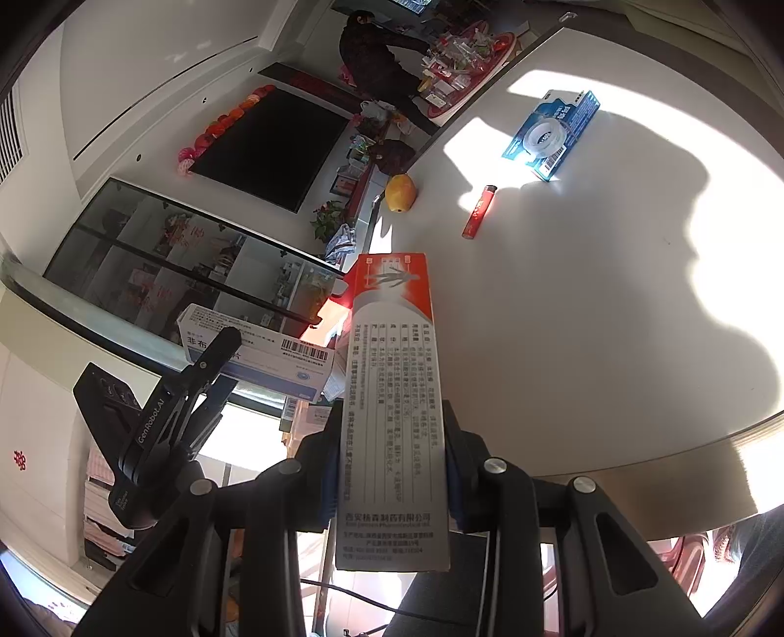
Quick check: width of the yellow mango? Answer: Approximately 0.062 meters.
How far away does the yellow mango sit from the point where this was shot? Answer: Approximately 0.524 meters.
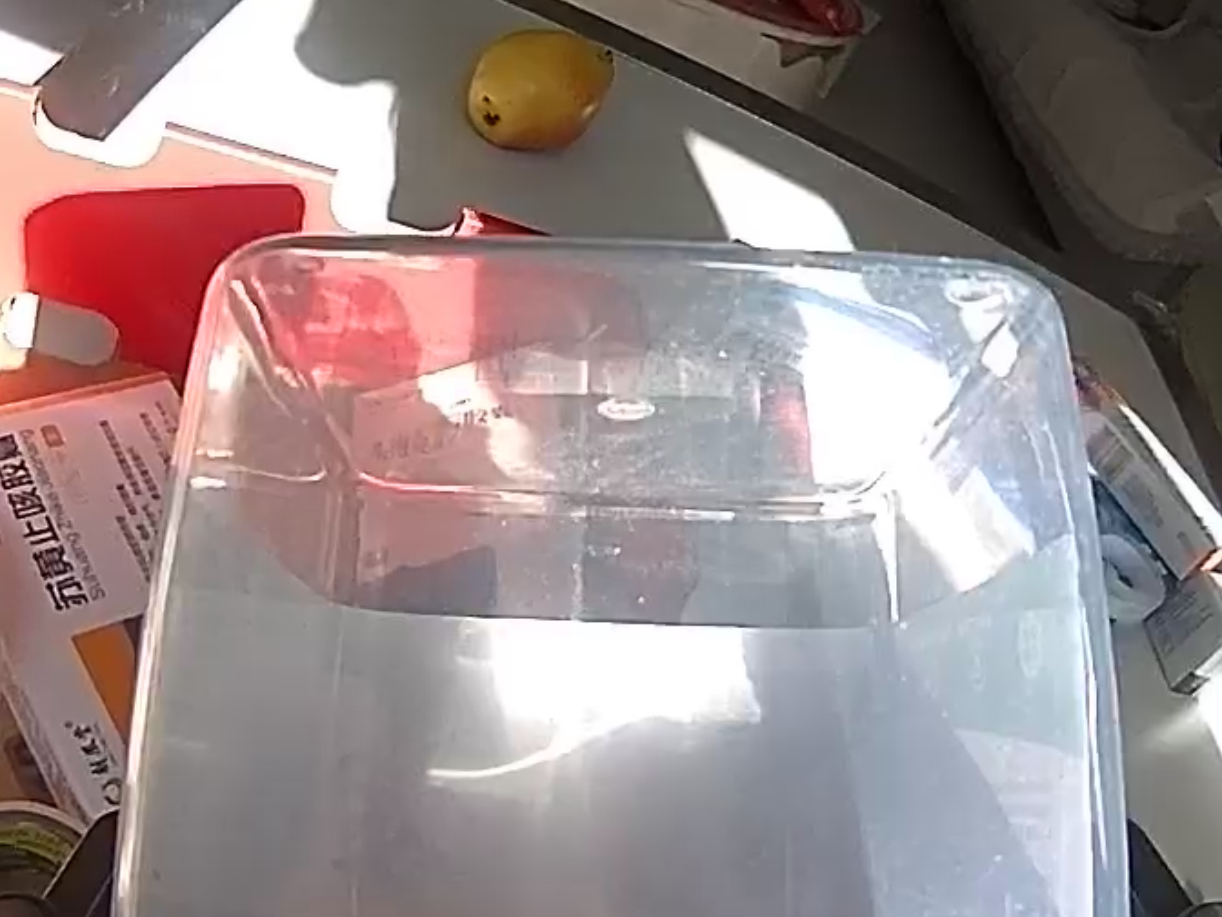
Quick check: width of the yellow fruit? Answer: Approximately 0.065 meters.
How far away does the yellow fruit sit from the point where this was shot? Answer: Approximately 0.514 meters.
